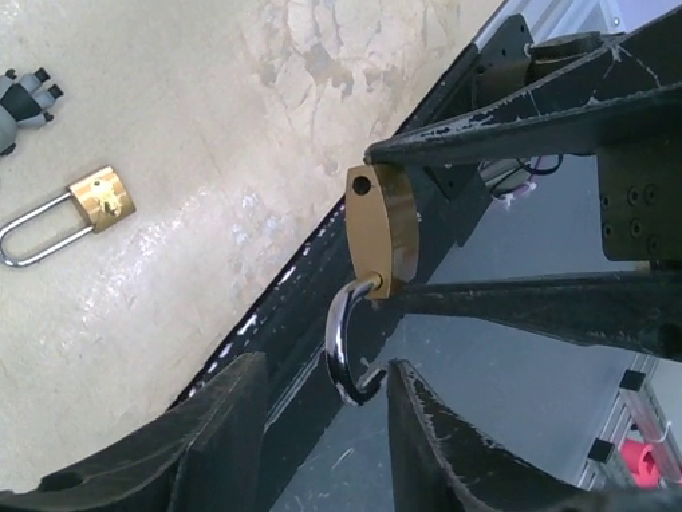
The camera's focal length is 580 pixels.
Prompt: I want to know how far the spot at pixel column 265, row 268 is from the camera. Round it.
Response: Approx. 0.40 m.

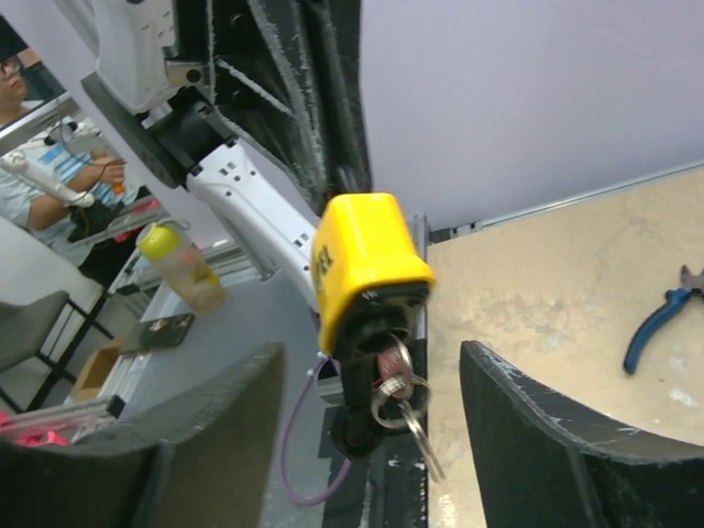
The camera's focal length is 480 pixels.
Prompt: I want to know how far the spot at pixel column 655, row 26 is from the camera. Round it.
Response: Approx. 0.57 m.

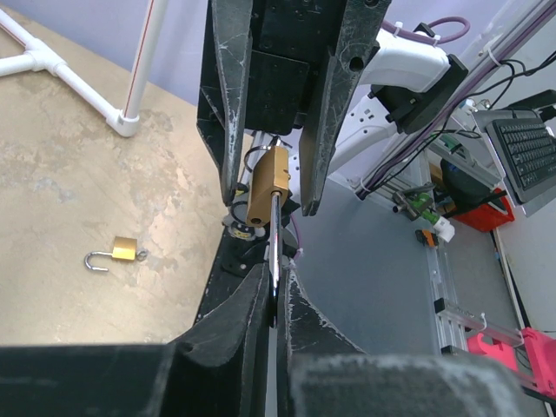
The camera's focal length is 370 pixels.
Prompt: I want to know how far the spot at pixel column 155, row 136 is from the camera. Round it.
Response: Approx. 0.74 m.

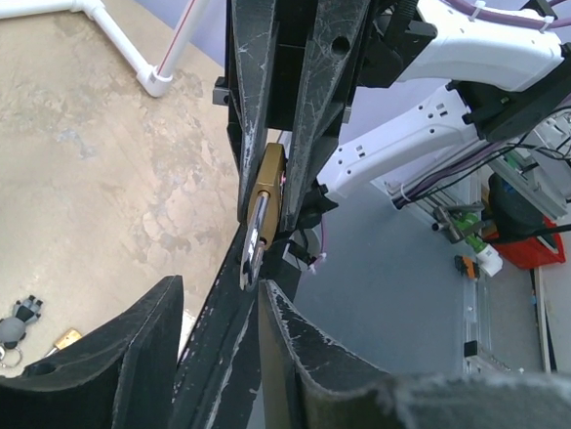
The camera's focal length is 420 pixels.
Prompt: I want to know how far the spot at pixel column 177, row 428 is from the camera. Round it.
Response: Approx. 0.47 m.

